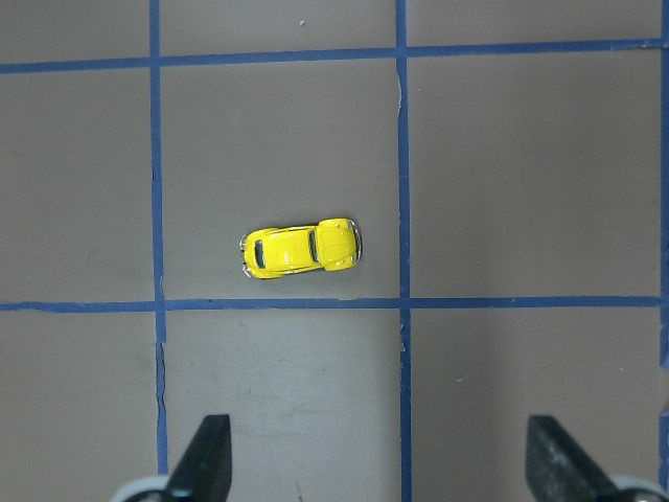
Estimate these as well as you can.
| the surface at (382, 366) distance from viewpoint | 0.47 m |
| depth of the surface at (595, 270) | 0.45 m |
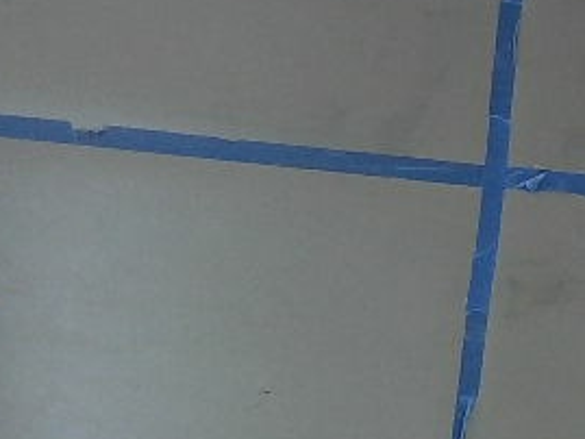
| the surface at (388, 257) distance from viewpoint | 0.46 m |
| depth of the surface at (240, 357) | 0.47 m |
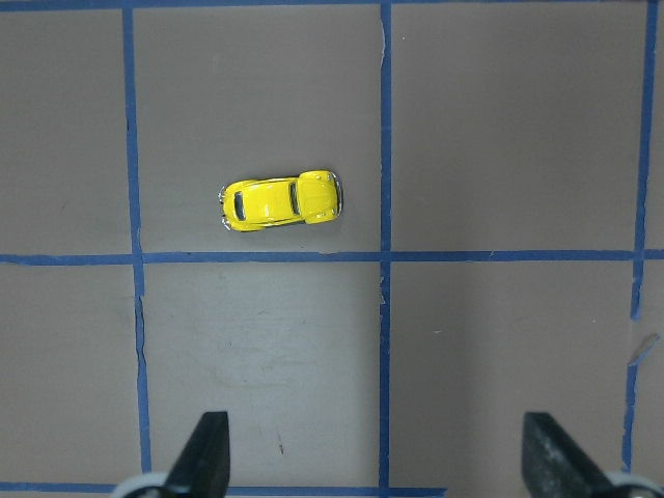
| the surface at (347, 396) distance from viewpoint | 0.48 m |
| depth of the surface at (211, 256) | 0.47 m |
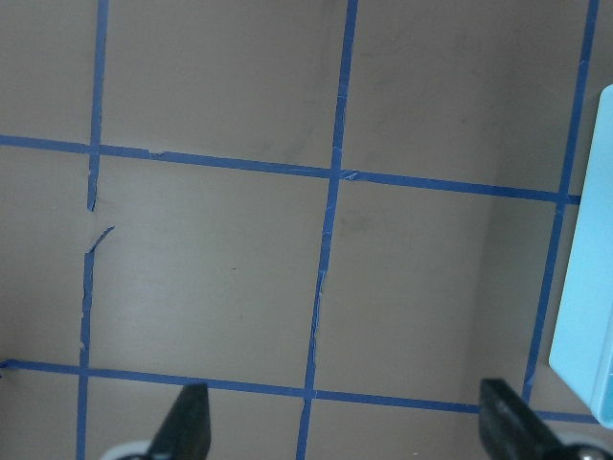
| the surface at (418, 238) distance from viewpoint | 0.46 m |
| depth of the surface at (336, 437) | 0.49 m |
